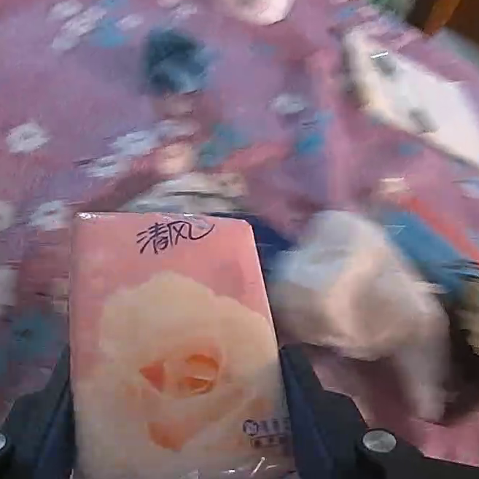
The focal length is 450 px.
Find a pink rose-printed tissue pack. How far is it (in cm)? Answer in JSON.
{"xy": [175, 344], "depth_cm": 10.5}
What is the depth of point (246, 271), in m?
0.12
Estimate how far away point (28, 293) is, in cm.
18.3
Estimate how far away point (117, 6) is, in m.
0.39
